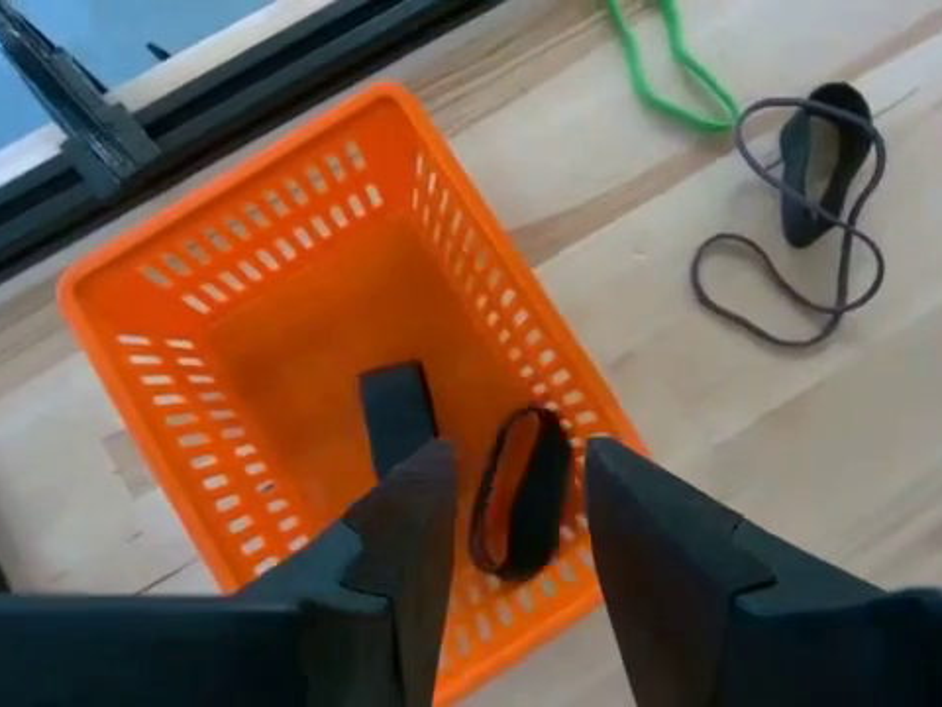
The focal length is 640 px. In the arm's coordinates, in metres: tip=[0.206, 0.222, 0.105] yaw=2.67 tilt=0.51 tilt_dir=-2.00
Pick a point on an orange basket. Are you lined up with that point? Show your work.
Orange basket: pixel (232, 354)
Going straight down, the gripper lands at: (511, 465)
Error right in the image ≈ -0.096 m
Error up in the image ≈ 0.039 m
Image right, in the arm's axes = (cos(yaw), sin(yaw)) = (cos(2.67), sin(2.67)) = (-0.891, 0.454)
Image up, in the arm's axes = (-sin(yaw), cos(yaw)) = (-0.454, -0.891)
Move = error right · image right + error up · image up = -0.096 · (-0.891, 0.454) + 0.039 · (-0.454, -0.891) = (0.068, -0.078) m
Goal = tip + move = (0.206, 0.222) + (0.068, -0.078) = (0.274, 0.144) m
Length of the move = √(0.068² + (-0.078)²) = 0.103 m
Lined up (within 0.02 m)? 0.103 ≥ 0.02, so no
